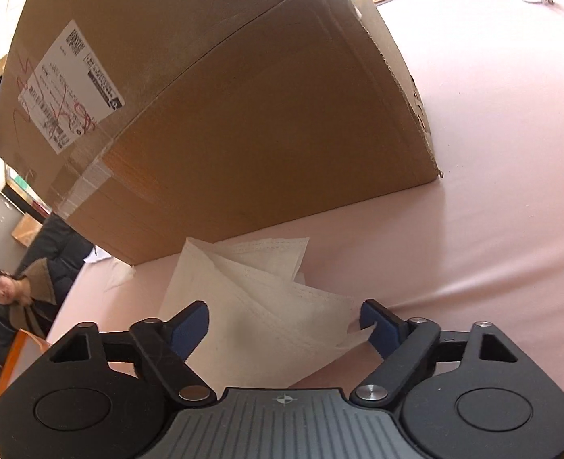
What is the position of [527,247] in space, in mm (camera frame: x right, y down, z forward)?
(128, 9, 119)

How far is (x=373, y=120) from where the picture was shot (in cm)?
15.9

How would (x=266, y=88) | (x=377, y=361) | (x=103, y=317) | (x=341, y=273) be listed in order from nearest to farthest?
1. (x=377, y=361)
2. (x=266, y=88)
3. (x=341, y=273)
4. (x=103, y=317)

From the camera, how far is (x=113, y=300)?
405 mm

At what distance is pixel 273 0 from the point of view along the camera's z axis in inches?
4.45

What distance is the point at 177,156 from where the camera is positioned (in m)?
0.211

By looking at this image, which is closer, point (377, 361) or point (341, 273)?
point (377, 361)

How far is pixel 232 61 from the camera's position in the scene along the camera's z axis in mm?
143

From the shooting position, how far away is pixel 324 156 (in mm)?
189

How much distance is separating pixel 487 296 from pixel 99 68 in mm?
268

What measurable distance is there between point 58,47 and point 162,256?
11.12 inches

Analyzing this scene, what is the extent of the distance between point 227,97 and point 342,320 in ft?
0.449

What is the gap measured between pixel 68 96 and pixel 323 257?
23.5 centimetres

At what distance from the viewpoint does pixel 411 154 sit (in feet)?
0.570

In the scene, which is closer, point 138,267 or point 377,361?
point 377,361

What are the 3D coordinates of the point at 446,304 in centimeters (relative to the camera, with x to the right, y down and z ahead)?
(8.3, 3.8, 13.4)

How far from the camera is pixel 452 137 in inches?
7.81

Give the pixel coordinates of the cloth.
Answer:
[259,307]
